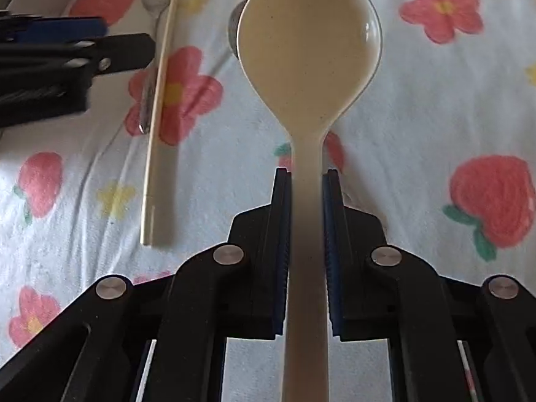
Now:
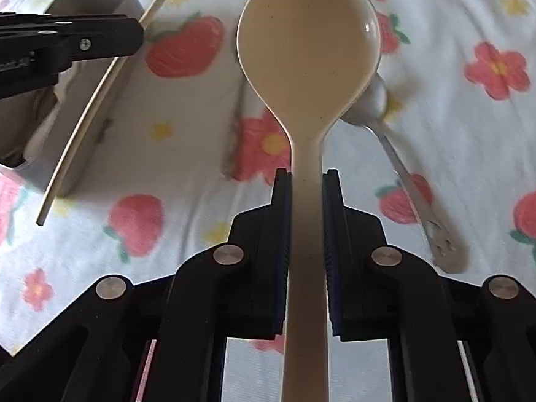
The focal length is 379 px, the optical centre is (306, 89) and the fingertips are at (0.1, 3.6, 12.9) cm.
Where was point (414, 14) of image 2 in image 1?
out of view
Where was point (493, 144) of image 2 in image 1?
[429, 96]
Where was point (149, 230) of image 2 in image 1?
[49, 189]
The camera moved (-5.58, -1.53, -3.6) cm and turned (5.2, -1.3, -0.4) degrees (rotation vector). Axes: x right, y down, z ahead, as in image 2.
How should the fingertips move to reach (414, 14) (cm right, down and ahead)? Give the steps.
In image 1: out of view, so can't triangulate
Depth: about 31.8 cm
Right of the camera: about 9.5 cm
Down from the camera: about -6.5 cm
Offset = (right, down, depth) - fingertips = (9.5, -6.5, 31.8) - (0.1, 3.6, 12.9) = (9.4, -10.1, 18.9) cm
Would closing now pinch that exact spot? no
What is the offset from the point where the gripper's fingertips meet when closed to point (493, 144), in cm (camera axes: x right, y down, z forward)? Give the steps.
In image 1: (429, 96)
Lens distortion: too large to triangulate
Depth: about 23.5 cm
Right of the camera: about 12.8 cm
Down from the camera: about 3.8 cm
Offset = (right, down, depth) - fingertips = (12.8, 3.8, 23.5) - (0.1, 3.6, 12.9) = (12.7, 0.2, 10.6) cm
Would closing now pinch that exact spot? no
